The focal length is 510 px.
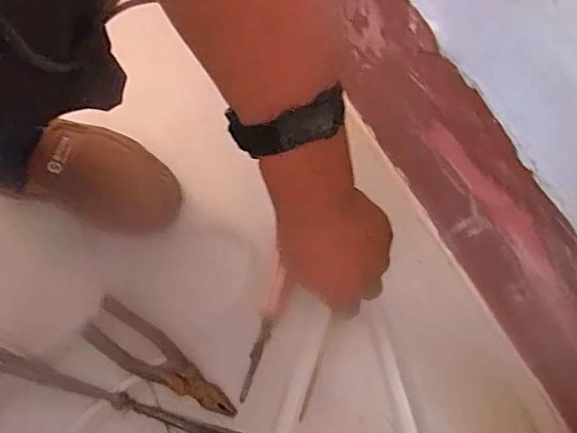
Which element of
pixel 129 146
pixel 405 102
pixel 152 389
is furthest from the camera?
pixel 129 146

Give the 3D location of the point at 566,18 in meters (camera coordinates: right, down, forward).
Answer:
(0.121, -0.086, 0.220)

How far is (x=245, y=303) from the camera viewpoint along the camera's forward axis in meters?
0.51

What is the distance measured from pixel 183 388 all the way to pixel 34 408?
5.80 inches

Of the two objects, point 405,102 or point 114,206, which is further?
point 114,206

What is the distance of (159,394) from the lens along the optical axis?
1.597ft

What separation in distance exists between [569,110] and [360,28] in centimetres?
23.4

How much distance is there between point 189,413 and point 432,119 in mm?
345

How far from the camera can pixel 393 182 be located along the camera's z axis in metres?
0.53

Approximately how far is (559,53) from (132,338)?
0.43m

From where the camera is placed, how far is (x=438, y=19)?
0.32 m

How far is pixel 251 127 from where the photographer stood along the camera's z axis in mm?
308

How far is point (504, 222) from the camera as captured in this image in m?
0.39

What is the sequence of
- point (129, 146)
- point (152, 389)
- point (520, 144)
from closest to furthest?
point (520, 144)
point (152, 389)
point (129, 146)

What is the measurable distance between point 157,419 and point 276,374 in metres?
0.12

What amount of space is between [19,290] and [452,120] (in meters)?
0.45

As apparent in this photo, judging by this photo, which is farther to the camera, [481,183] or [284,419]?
[284,419]

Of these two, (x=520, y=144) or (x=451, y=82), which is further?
(x=451, y=82)

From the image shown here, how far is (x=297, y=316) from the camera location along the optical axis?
0.50 metres

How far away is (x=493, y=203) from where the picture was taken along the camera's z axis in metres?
0.39

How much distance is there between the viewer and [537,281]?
378mm

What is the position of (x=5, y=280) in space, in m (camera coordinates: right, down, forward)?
(-0.289, 0.065, 0.524)

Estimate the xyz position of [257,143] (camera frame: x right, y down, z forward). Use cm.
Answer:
(-2.0, -4.5, 31.8)
